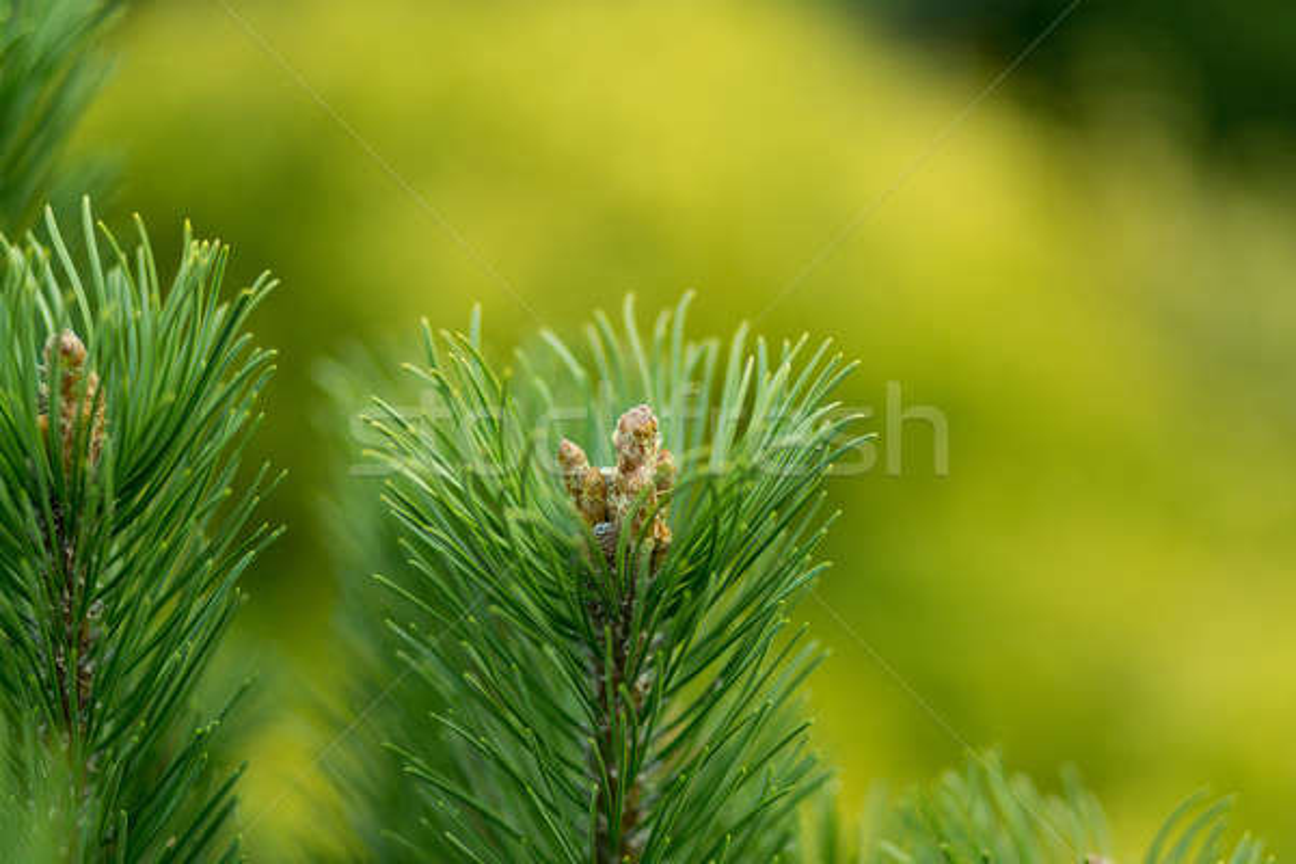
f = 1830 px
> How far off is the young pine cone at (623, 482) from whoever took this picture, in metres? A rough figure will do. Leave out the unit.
0.29
